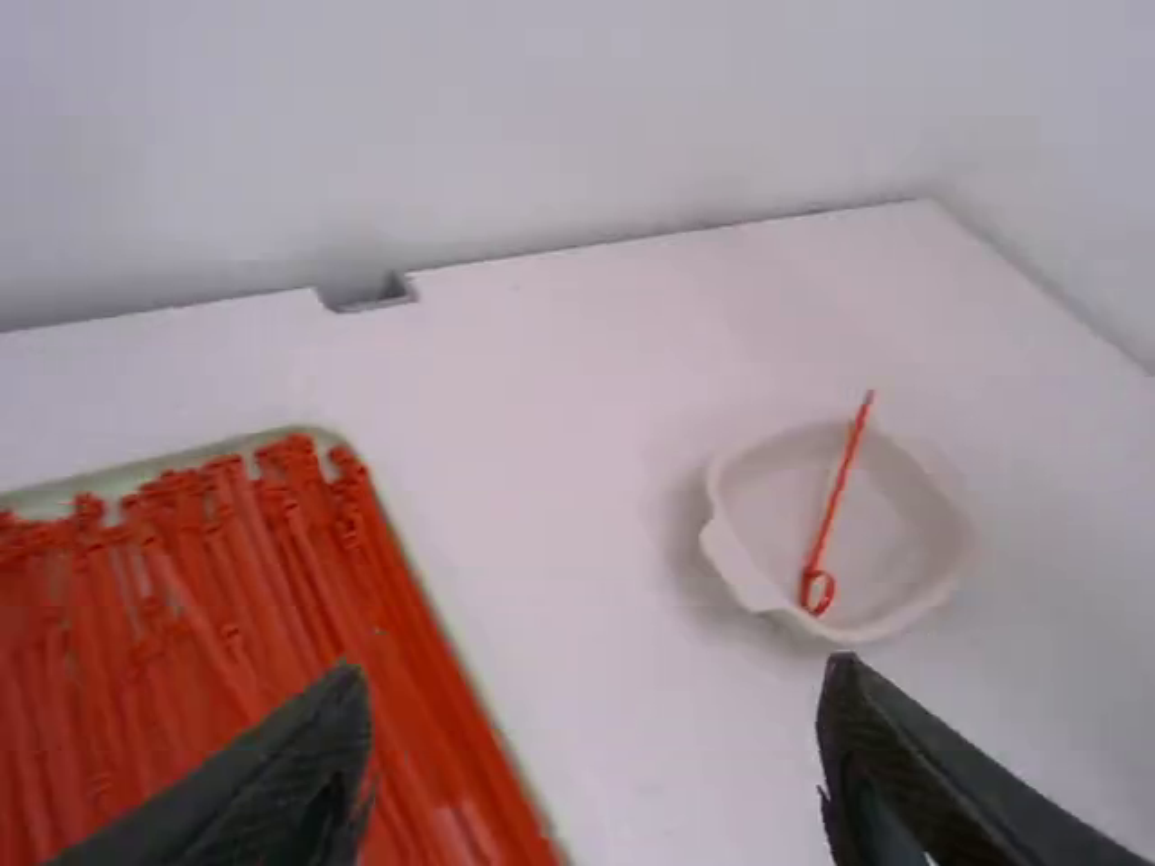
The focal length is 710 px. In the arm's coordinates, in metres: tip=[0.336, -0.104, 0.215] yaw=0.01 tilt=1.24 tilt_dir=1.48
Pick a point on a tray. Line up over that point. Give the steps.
Tray: pixel (408, 543)
Where the gripper would land: below the picture
Offset right in the picture: about -0.037 m
Offset up in the picture: about 0.185 m
Picture right, in the arm's axes = (cos(yaw), sin(yaw)) = (cos(0.01), sin(0.01)) = (1.000, 0.010)
Picture up, in the arm's axes = (-sin(yaw), cos(yaw)) = (-0.010, 1.000)
Move = offset right * picture right + offset up * picture up = -0.037 * (1.000, 0.010) + 0.185 * (-0.010, 1.000) = (-0.039, 0.185) m
Target = tip + move = (0.336, -0.104) + (-0.039, 0.185) = (0.297, 0.081) m
Length of the move = sqrt((-0.039)^2 + 0.185^2) = 0.189 m
Lined up already (within 0.02 m)? 0.189 >= 0.02, so no
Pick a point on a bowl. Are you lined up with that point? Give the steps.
Bowl: pixel (739, 558)
Where the gripper would land: below the picture
Offset right in the picture: about 0.142 m
Offset up in the picture: about 0.185 m
Picture right, in the arm's axes = (cos(yaw), sin(yaw)) = (cos(0.01), sin(0.01)) = (1.000, 0.010)
Picture up, in the arm's axes = (-sin(yaw), cos(yaw)) = (-0.010, 1.000)
Move = offset right * picture right + offset up * picture up = 0.142 * (1.000, 0.010) + 0.185 * (-0.010, 1.000) = (0.140, 0.186) m
Target = tip + move = (0.336, -0.104) + (0.140, 0.186) = (0.476, 0.082) m
Length of the move = sqrt(0.140^2 + 0.186^2) = 0.233 m
Lined up (within 0.02 m)? 0.233 >= 0.02, so no
